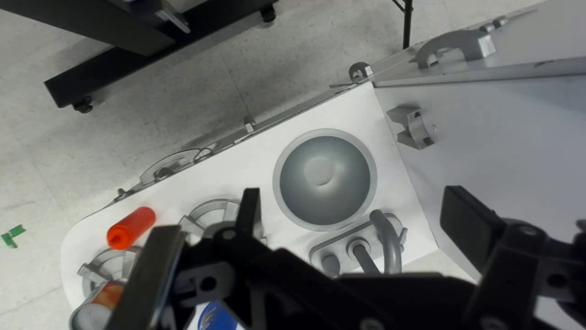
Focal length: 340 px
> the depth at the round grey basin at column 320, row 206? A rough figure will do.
about 55 cm
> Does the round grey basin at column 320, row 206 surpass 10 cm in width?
yep
